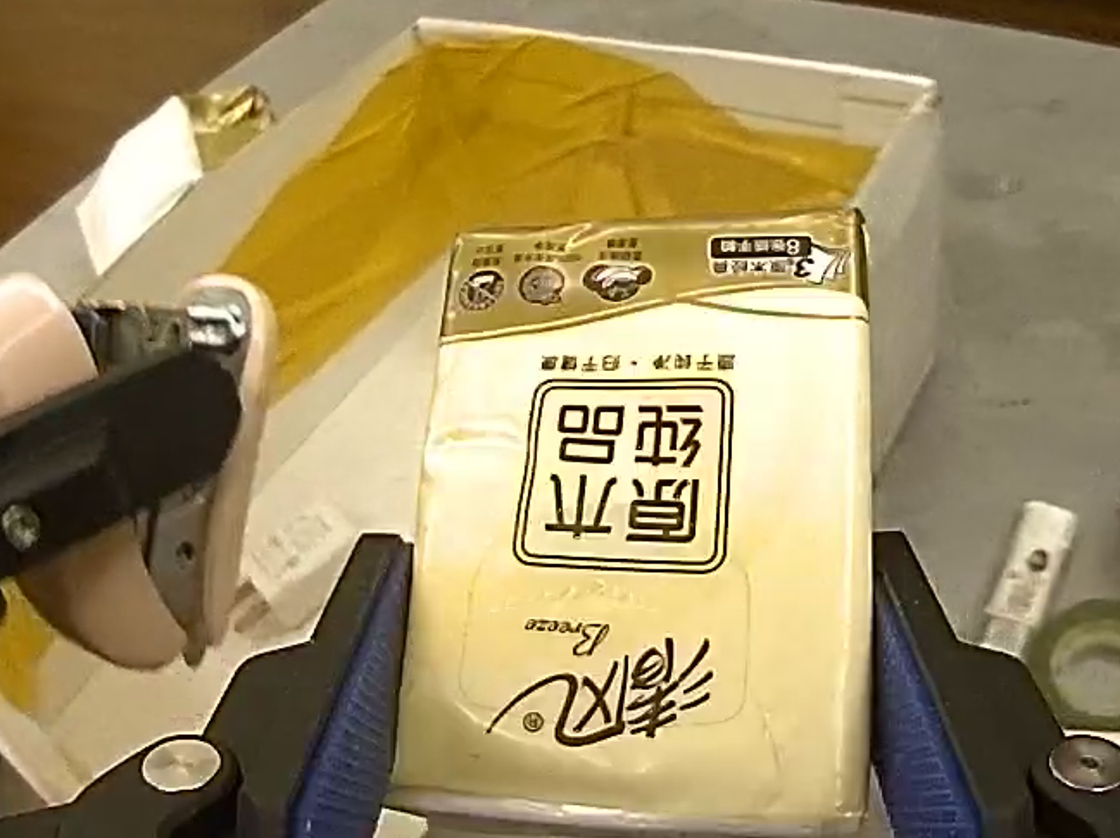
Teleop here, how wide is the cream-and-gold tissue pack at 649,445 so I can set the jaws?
about 4.9 centimetres
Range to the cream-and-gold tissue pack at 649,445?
about 11.4 centimetres
